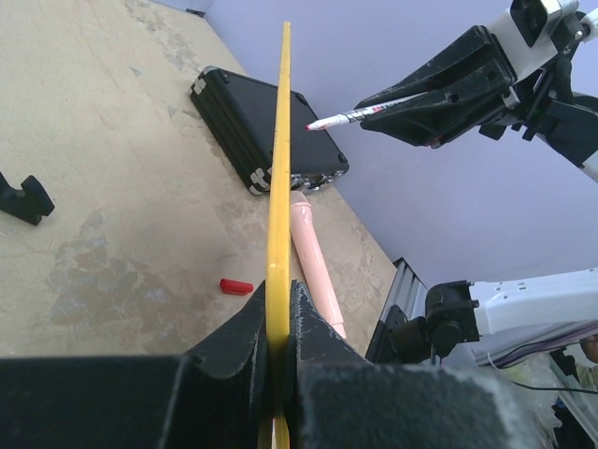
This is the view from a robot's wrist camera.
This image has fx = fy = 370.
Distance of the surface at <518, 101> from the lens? It's roughly 30cm from the lens.
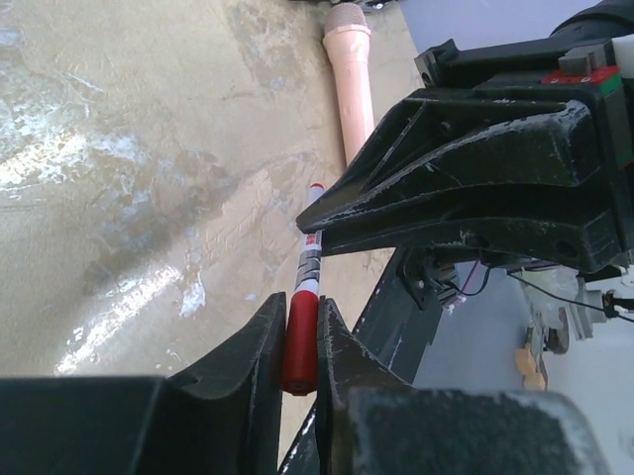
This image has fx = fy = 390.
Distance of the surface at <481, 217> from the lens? It's roughly 14cm from the lens.
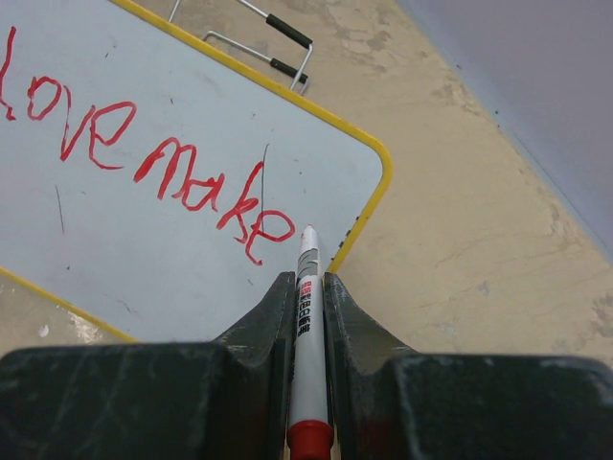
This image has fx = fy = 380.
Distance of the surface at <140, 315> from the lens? It's roughly 26cm from the lens.
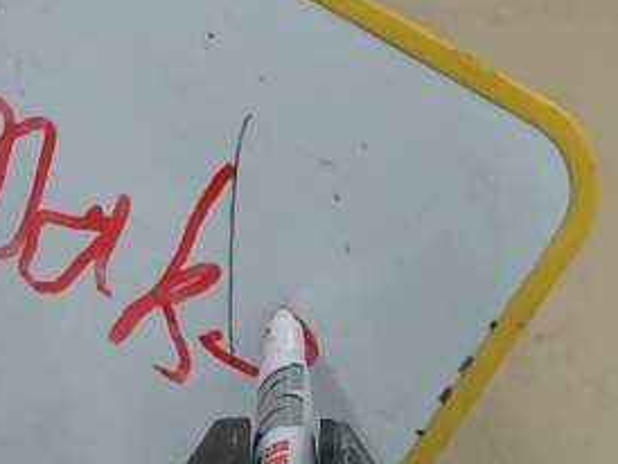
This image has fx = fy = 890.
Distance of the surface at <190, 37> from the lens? It's roughly 19cm from the lens.
